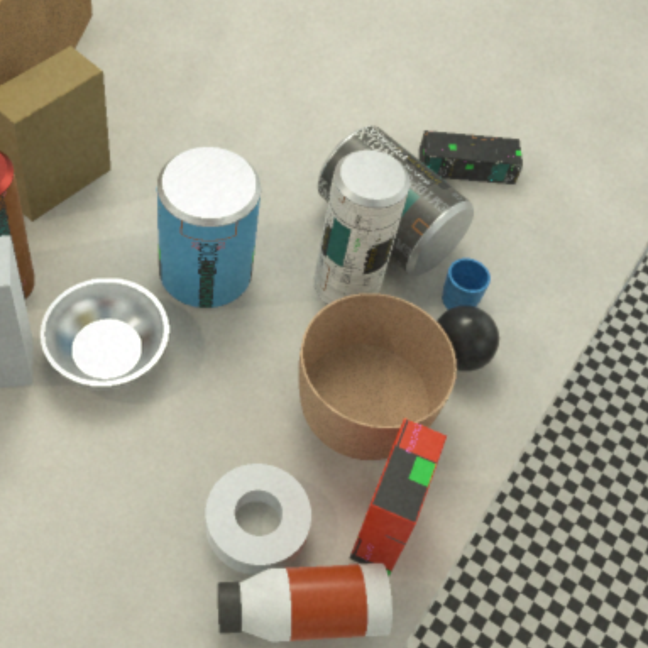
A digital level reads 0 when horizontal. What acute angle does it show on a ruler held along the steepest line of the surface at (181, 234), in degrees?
90°

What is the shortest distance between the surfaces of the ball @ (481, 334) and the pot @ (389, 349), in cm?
1.0 centimetres

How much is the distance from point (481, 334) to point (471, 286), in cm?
8.3 centimetres

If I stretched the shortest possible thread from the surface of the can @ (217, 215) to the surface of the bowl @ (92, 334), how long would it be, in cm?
2.1 centimetres

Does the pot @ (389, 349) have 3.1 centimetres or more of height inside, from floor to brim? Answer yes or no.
yes

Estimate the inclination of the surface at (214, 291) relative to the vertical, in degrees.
0°

